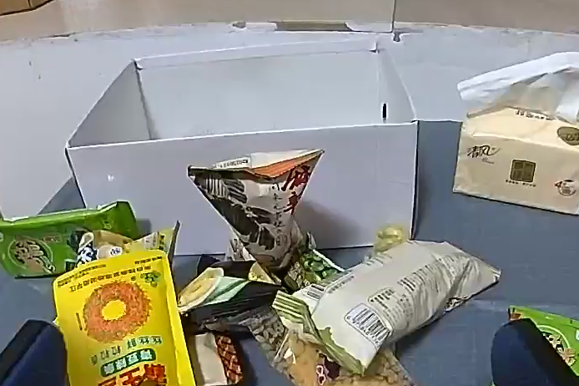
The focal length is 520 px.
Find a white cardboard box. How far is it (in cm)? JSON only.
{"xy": [178, 110], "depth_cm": 60.5}
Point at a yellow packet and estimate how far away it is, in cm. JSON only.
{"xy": [118, 317], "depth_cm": 31.4}
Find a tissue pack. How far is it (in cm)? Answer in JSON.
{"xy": [516, 155], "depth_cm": 43.7}
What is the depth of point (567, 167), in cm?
41.7
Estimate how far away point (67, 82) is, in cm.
72.2
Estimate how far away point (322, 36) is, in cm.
59.5
